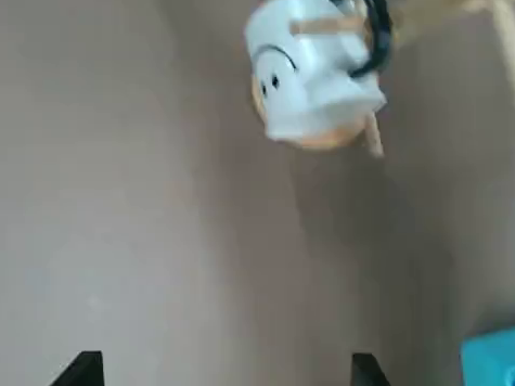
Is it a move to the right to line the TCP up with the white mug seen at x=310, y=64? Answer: Yes
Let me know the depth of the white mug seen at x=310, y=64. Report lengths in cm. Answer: 28.5 centimetres
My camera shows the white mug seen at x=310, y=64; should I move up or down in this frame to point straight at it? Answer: Up
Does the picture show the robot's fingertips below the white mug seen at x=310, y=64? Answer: Yes
